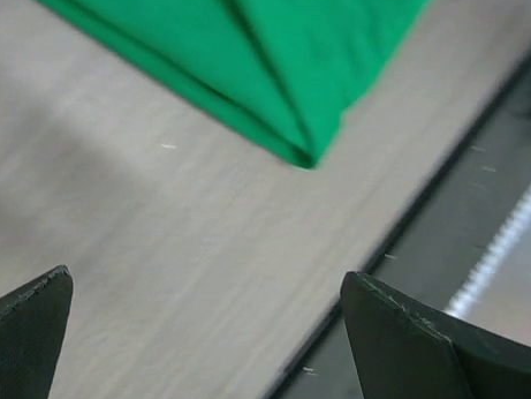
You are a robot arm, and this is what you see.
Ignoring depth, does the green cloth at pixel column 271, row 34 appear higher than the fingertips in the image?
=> yes
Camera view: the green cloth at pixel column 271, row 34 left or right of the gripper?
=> right
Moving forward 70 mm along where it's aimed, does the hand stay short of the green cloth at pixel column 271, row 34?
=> yes
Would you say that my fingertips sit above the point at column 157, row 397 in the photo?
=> yes
